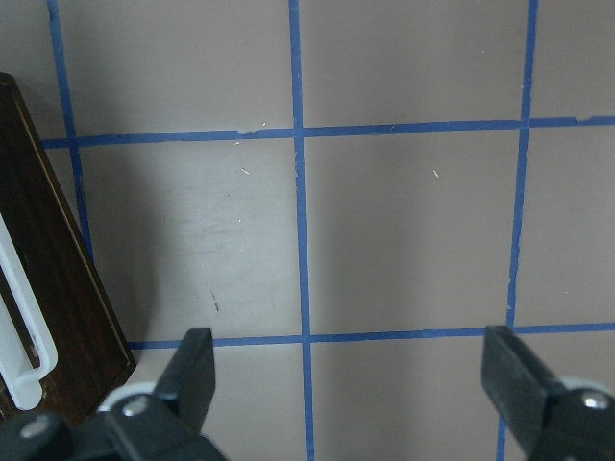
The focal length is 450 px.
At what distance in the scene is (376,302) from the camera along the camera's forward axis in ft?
1.686

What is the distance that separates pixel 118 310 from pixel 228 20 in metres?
0.336

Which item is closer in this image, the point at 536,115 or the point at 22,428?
the point at 22,428

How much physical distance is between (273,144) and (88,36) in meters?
0.210

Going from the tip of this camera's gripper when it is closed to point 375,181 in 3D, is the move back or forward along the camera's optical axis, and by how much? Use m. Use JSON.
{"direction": "forward", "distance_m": 0.323}

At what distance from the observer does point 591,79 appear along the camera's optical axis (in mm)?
460

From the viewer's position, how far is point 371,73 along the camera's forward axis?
45.7 cm

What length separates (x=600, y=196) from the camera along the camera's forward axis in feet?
1.601

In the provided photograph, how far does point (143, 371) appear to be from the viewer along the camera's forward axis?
0.529 metres

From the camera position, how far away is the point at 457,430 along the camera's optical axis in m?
0.555

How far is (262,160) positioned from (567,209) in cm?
33.6

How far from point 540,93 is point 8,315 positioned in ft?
1.723

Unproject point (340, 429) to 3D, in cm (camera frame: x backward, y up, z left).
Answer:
(-55.3, -24.8, -3.1)

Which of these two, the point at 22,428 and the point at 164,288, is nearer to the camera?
the point at 22,428

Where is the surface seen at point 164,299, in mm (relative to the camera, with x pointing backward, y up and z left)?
(-510, -80, 171)

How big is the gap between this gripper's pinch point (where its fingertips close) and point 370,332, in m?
0.377

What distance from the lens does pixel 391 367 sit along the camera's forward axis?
1.750 ft

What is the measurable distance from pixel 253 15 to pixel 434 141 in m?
0.223

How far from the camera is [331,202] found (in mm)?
487

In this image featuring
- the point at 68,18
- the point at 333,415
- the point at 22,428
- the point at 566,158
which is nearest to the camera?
the point at 22,428

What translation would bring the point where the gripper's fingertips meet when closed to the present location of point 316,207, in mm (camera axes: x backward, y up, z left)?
(-329, 61, 10)

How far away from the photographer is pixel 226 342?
524 millimetres

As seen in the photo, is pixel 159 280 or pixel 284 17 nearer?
pixel 284 17

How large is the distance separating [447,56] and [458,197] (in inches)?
5.75

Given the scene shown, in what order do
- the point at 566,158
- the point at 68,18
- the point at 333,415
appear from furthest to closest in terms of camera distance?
the point at 333,415
the point at 566,158
the point at 68,18

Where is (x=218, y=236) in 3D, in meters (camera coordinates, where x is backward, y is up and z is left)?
(-0.495, -0.009, 0.106)

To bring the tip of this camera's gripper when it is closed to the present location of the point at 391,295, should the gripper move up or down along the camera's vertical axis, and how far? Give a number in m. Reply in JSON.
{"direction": "down", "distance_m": 0.037}
